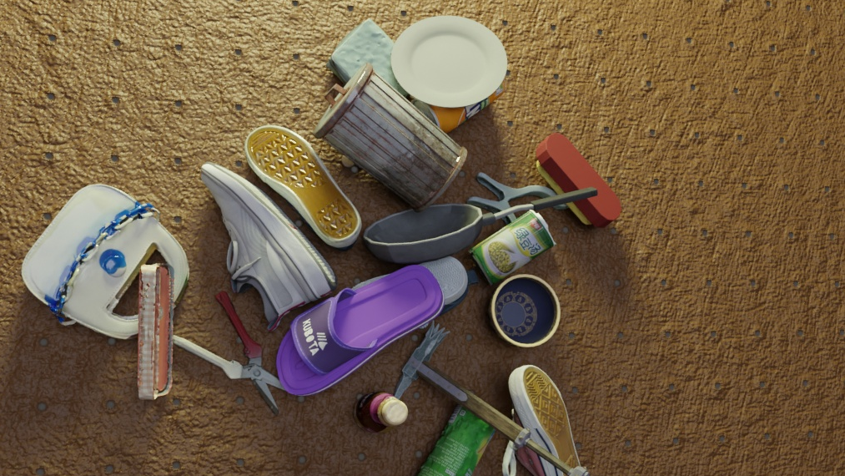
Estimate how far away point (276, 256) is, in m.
1.06
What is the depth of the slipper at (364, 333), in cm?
106.4
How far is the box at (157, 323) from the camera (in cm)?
104.6
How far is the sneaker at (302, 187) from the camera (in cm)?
113.9
